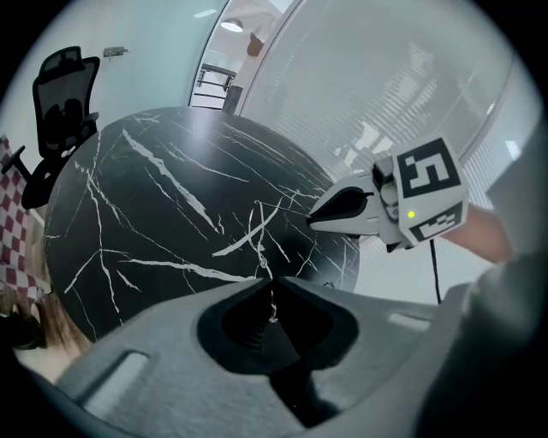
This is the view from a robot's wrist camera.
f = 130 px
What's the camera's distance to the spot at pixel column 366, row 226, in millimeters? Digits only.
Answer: 132
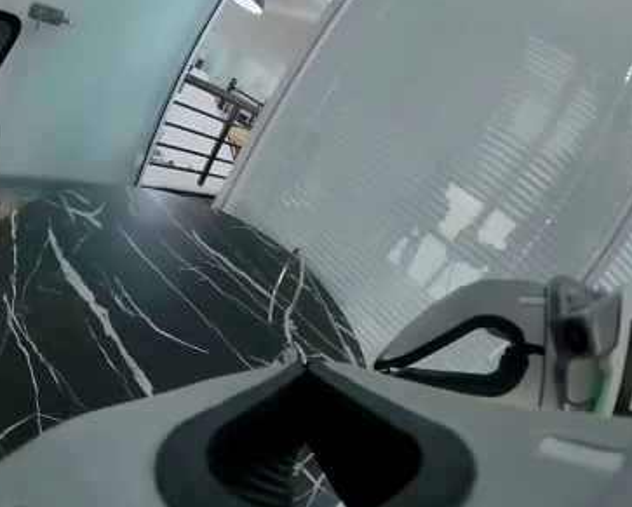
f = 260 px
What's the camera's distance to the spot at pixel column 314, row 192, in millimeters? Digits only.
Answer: 846
